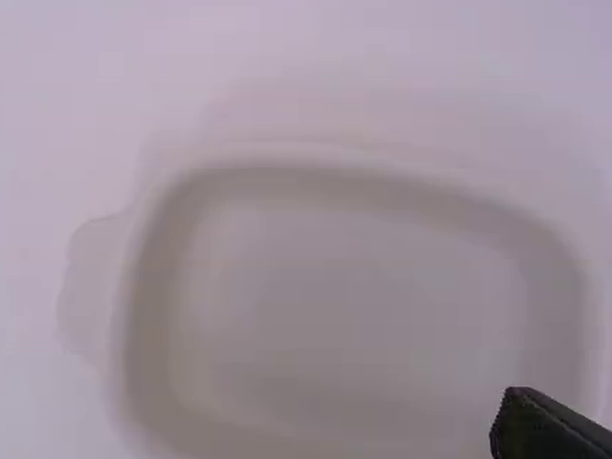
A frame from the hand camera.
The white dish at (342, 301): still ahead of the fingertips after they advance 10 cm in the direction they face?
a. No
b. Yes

b. Yes

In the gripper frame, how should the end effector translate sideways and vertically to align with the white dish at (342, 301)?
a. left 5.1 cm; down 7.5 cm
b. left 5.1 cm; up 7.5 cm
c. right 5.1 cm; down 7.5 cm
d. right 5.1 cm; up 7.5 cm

c. right 5.1 cm; down 7.5 cm

